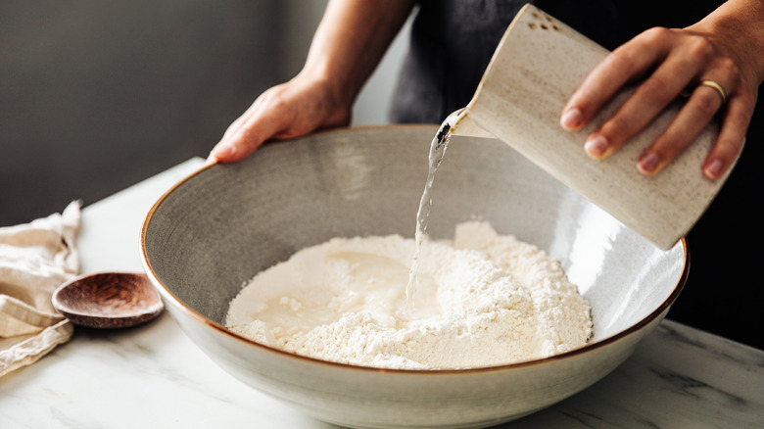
sensor-to-spot at (90, 318) distance: 640 mm
distant one of the wooden spoon near (108, 300), the spot at (739, 266): The spot at (739, 266)
closer one (the spot at (277, 158), the ceramic pitcher near (560, 152)): The ceramic pitcher near (560, 152)
depth at the spot at (618, 65): 517 mm
the ceramic pitcher near (560, 152)–the wooden spoon near (108, 300) distance: 336 mm
